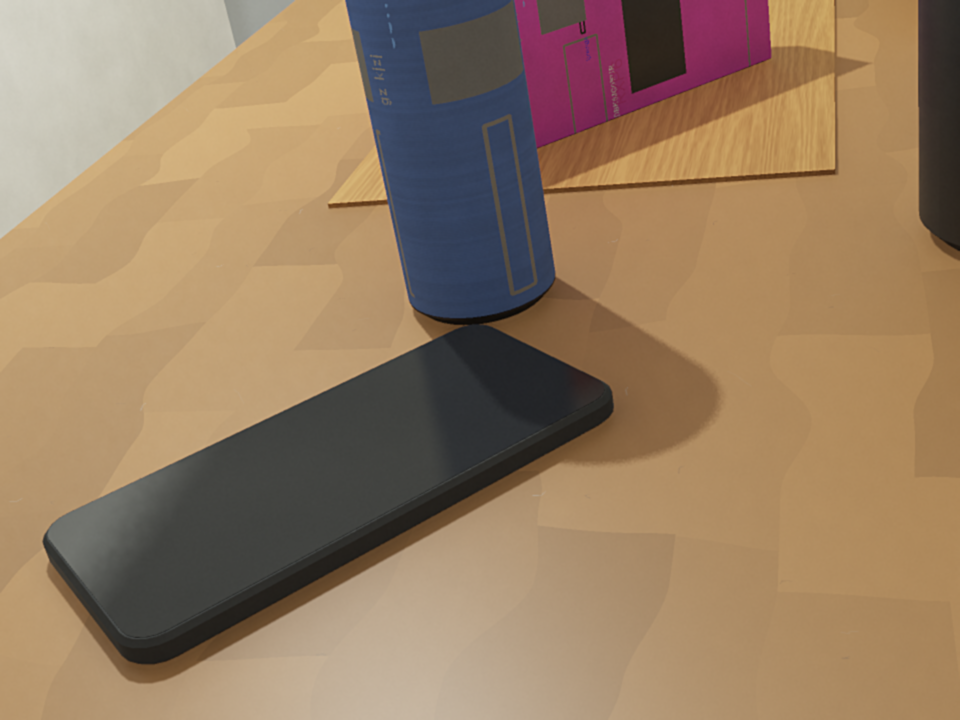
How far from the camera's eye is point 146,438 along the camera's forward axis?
0.414m

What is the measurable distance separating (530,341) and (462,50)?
0.096 metres

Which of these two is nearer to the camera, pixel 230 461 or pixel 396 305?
pixel 230 461

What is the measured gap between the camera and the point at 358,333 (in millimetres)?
454

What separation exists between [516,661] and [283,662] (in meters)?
0.056

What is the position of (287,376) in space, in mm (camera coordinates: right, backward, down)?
(-64, -435, 6)

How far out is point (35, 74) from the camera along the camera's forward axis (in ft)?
3.636

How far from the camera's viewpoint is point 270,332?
1.532ft

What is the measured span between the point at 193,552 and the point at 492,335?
126 millimetres

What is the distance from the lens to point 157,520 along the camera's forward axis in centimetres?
35.5

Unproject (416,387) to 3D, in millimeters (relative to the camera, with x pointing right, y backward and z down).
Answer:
(-19, -397, 8)

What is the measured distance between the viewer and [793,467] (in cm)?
34.2

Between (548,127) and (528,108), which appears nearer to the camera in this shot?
(528,108)

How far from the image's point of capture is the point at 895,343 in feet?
1.276

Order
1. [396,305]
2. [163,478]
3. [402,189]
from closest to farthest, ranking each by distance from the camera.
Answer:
[163,478] < [402,189] < [396,305]

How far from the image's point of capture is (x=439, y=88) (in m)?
0.401

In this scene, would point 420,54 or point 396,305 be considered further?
point 396,305

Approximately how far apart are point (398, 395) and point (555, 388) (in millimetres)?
48

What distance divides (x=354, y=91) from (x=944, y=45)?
0.388m

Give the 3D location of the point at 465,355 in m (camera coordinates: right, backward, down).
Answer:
(-0.005, -0.409, -0.001)

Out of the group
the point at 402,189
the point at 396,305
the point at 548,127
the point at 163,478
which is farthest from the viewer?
the point at 548,127

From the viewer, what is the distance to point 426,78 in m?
0.400

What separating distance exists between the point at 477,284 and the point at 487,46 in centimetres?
7.9
